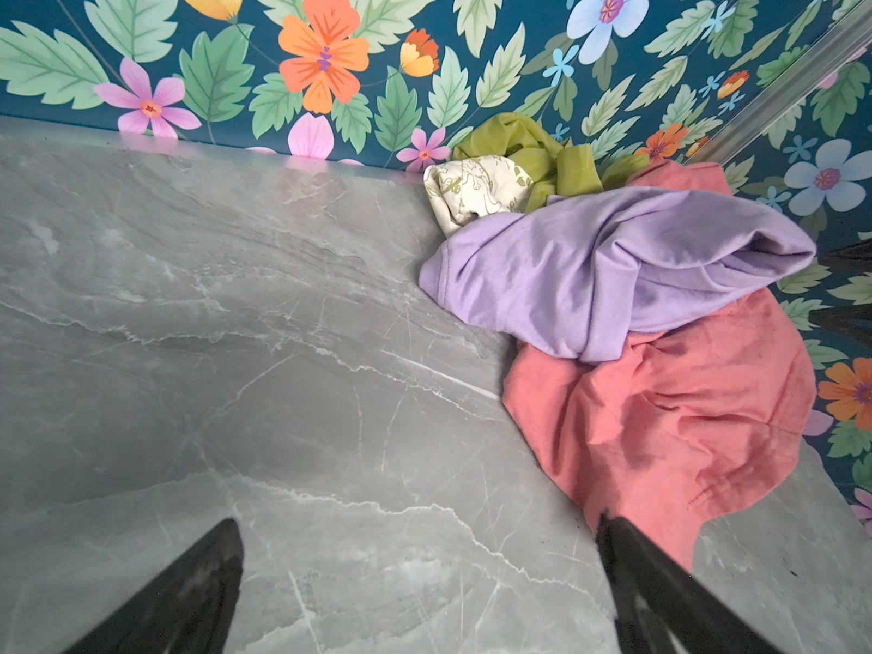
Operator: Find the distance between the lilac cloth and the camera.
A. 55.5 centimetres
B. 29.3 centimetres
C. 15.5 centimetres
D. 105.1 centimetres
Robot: B.
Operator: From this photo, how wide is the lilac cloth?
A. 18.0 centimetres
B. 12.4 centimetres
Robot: B.
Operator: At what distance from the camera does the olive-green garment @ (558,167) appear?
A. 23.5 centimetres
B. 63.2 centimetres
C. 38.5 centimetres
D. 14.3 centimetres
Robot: C.
